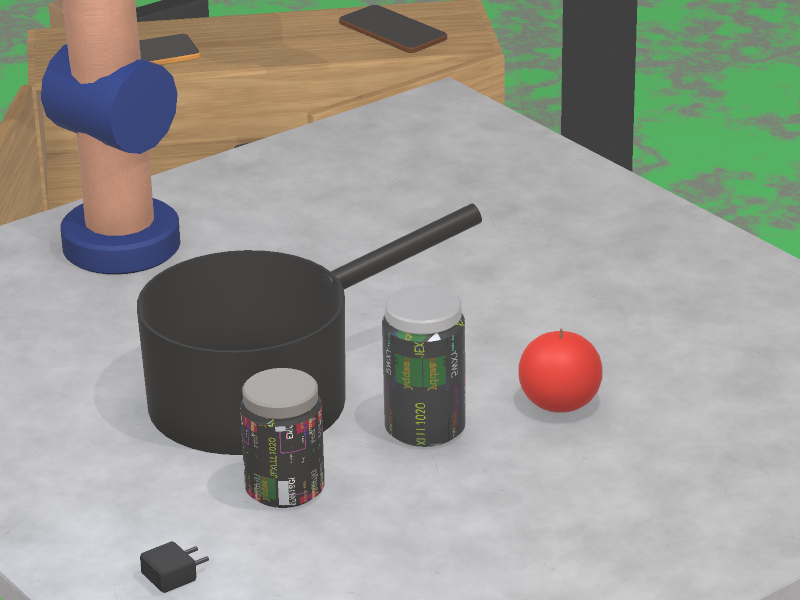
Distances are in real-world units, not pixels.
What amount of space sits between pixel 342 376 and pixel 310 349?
0.278ft

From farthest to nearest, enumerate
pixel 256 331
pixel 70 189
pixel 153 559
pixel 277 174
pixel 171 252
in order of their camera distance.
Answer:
pixel 70 189 > pixel 277 174 > pixel 171 252 > pixel 256 331 > pixel 153 559

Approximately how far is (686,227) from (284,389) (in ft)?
2.203

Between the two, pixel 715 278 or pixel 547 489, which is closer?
pixel 547 489

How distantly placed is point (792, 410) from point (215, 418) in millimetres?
559

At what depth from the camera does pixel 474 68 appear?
3.366m

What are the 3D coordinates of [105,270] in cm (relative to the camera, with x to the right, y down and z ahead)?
(-31.6, -3.2, 267.8)

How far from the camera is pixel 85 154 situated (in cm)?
265.2

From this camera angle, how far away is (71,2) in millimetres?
2559

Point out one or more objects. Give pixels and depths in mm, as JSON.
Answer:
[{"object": "jar", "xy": [424, 365], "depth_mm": 2323}, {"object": "pot", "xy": [252, 319], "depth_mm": 2516}]

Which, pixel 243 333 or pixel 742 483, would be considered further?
pixel 243 333

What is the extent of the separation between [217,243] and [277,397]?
20.75 inches

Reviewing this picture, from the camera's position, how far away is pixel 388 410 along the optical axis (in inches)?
93.39

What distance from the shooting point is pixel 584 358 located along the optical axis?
238.6 cm

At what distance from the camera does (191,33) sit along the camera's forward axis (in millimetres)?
3471

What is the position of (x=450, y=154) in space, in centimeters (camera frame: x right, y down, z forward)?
(5.9, -17.1, 292.4)

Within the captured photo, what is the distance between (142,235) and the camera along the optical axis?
2.686 metres

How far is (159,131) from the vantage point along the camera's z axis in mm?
2645
